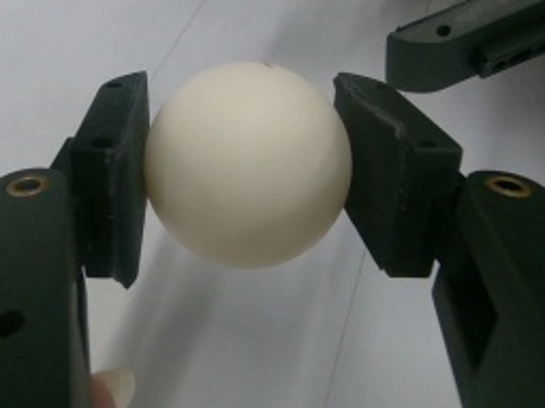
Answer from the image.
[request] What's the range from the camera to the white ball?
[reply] 6.8 centimetres
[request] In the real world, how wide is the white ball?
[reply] 3.5 centimetres
